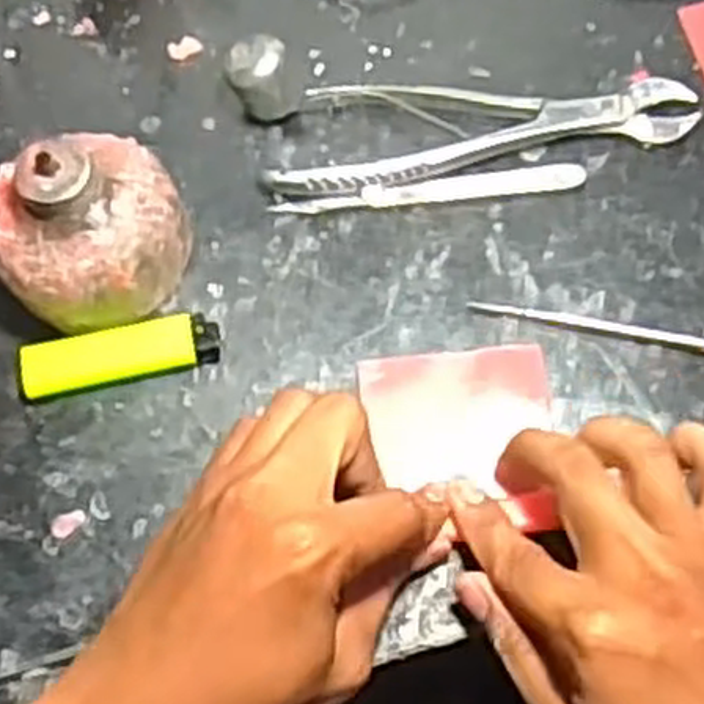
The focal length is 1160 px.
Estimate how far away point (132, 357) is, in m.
0.47
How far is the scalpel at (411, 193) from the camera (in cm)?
51.5
